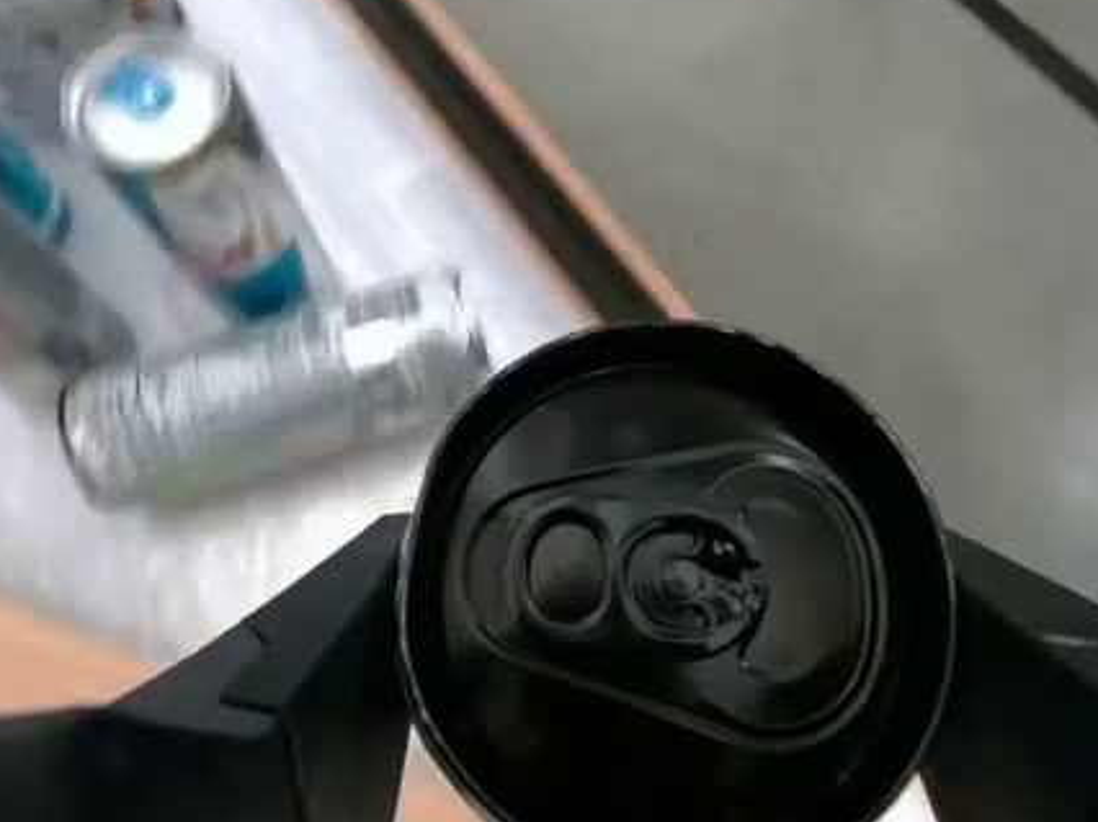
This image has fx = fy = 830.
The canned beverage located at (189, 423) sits 30.3 cm from the camera.
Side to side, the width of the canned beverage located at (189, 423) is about 5.4 cm.
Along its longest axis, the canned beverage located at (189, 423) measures 15.7 cm.
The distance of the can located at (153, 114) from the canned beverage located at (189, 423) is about 10.8 cm.
